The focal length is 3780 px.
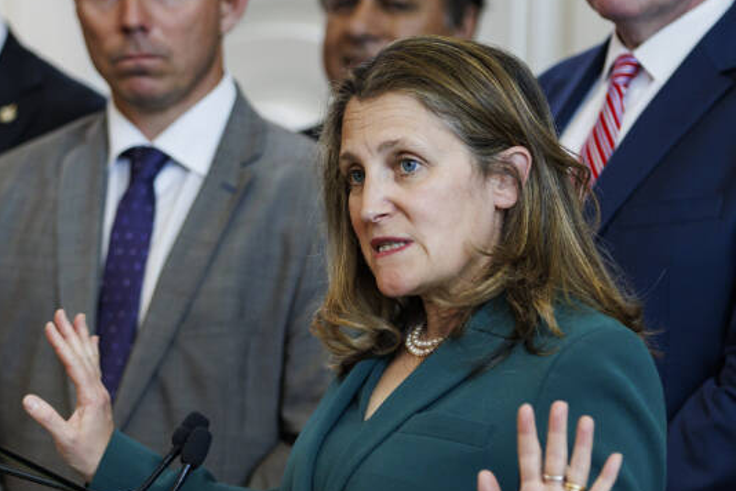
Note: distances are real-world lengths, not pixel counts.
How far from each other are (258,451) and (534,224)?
5.79 ft

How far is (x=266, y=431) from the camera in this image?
19.0ft

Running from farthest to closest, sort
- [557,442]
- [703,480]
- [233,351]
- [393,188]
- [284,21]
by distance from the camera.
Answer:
1. [284,21]
2. [233,351]
3. [703,480]
4. [393,188]
5. [557,442]

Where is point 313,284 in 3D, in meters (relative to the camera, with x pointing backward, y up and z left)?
(-5.86, -0.06, 0.08)

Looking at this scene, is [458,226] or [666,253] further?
[666,253]

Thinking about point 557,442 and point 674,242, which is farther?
point 674,242

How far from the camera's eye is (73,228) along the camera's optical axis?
6.03 meters

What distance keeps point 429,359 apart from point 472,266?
0.41 ft

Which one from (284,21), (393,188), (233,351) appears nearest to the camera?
(393,188)

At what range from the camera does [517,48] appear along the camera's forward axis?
9064mm

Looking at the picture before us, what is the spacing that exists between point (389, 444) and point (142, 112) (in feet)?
7.75

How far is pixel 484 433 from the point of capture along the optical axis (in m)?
3.82

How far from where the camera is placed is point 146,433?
5.76 metres

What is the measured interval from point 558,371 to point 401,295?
0.36 meters

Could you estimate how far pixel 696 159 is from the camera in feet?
17.4

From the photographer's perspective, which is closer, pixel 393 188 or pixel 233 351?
pixel 393 188

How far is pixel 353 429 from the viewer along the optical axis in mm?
4073

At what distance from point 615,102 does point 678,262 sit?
509 mm

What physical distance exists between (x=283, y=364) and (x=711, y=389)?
101 centimetres

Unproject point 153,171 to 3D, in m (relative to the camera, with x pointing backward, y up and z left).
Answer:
(-6.13, 0.12, 0.35)

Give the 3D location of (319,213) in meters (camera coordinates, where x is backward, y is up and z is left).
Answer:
(-5.88, 0.05, 0.08)

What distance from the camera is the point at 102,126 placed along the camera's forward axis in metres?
6.32

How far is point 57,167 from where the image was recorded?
6.25 meters
